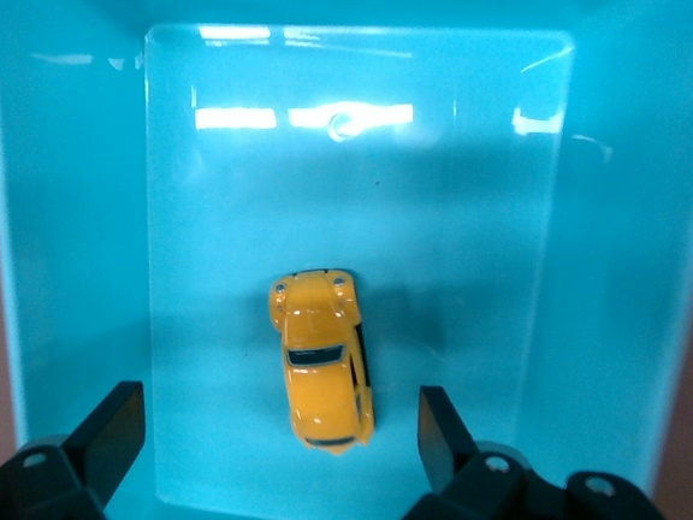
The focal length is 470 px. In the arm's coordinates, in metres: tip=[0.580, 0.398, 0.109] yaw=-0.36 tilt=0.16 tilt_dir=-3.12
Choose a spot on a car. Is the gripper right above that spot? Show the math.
Car: at (321, 360)
Spot straight below the gripper: (314, 333)
Error right in the picture ≈ 0.004 m
Error up in the picture ≈ -0.011 m
Picture right, in the arm's axes = (cos(yaw), sin(yaw)) = (cos(-0.36), sin(-0.36)) = (0.936, -0.352)
Picture up, in the arm's axes = (-sin(yaw), cos(yaw)) = (0.352, 0.936)
Move = error right * picture right + error up * picture up = 0.004 * (0.936, -0.352) + (-0.011) * (0.352, 0.936) = (0.000, -0.012) m
Target = tip + move = (0.580, 0.398) + (0.000, -0.012) = (0.580, 0.386) m
Length of the move = sqrt(0.000^2 + (-0.012)^2) = 0.012 m
Lined up (within 0.02 m)? 0.012 < 0.02, so yes
